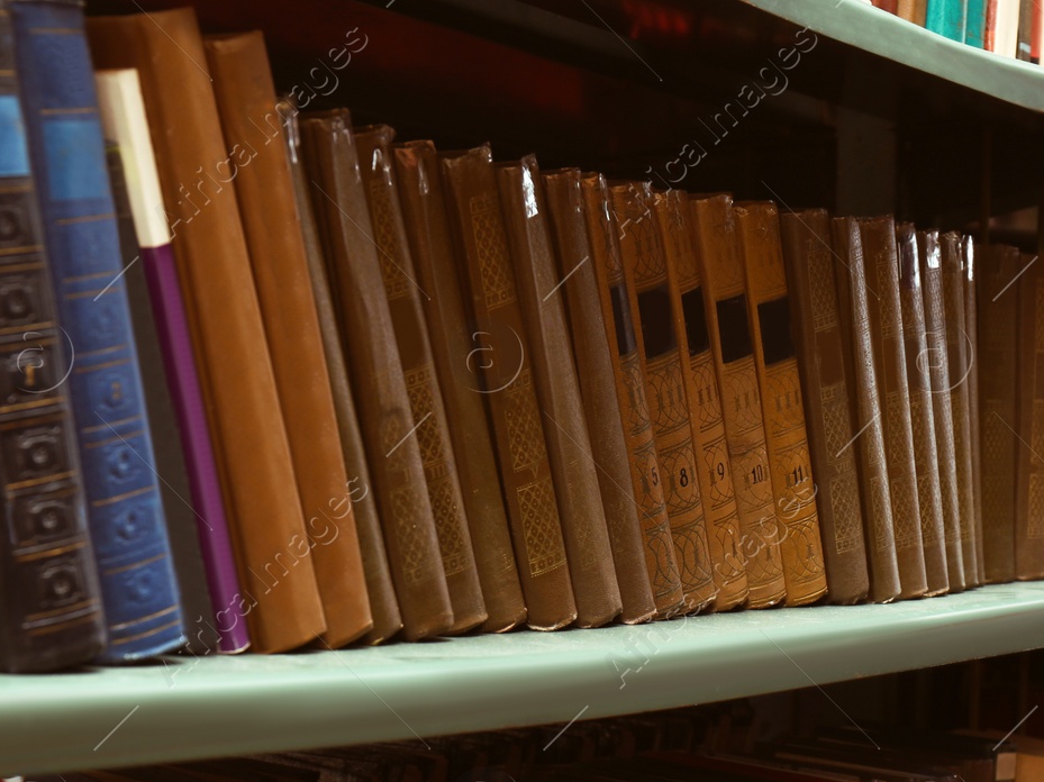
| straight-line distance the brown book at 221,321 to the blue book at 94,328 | 0.063 m |
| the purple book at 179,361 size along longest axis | 0.222 m |
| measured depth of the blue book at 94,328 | 0.595 m |
